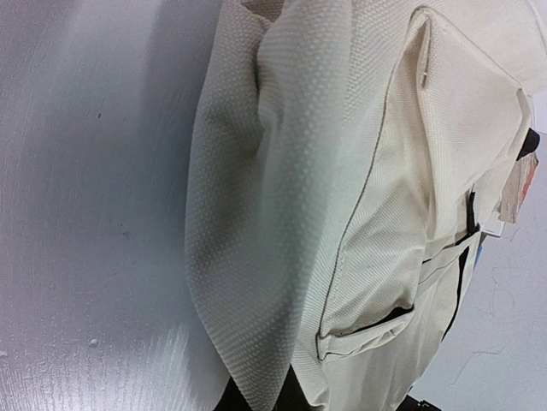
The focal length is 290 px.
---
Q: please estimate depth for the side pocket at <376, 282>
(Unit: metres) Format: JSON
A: {"result_m": 0.143}
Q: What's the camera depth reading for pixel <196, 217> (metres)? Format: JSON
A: {"result_m": 0.076}
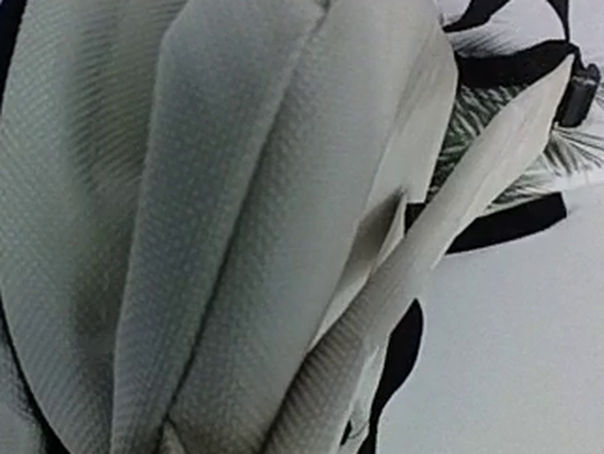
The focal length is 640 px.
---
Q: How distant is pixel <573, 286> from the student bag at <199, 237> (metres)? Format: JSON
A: {"result_m": 0.398}
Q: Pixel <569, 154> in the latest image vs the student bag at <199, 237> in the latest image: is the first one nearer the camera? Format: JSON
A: {"result": false}
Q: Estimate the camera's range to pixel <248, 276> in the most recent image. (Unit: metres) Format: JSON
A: {"result_m": 0.073}
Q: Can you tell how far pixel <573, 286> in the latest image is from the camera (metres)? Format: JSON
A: {"result_m": 0.415}
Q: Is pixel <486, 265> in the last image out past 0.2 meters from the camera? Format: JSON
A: {"result": true}
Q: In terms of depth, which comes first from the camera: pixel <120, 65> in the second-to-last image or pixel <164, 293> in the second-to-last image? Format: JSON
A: {"result": "pixel <120, 65> in the second-to-last image"}
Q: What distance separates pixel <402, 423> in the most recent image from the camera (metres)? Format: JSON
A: {"result_m": 0.422}
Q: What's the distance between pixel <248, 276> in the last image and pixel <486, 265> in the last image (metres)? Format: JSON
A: {"result_m": 0.395}
